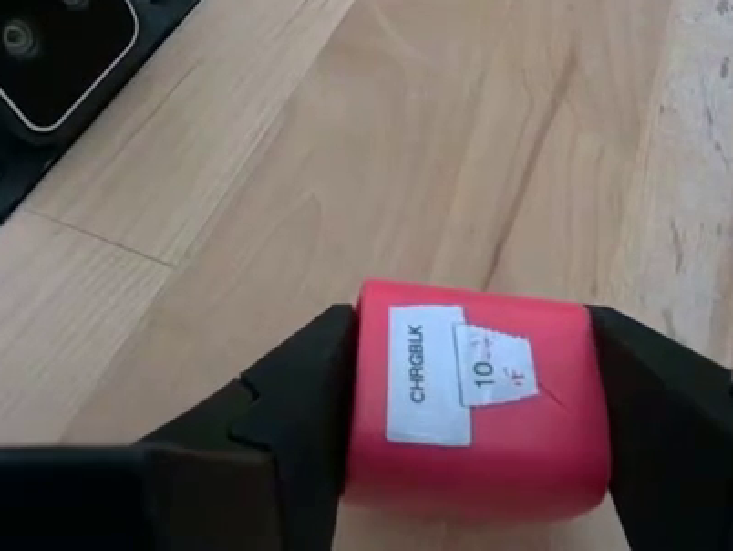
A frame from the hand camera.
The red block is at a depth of 3.3 in.
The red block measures 1.5 in across.
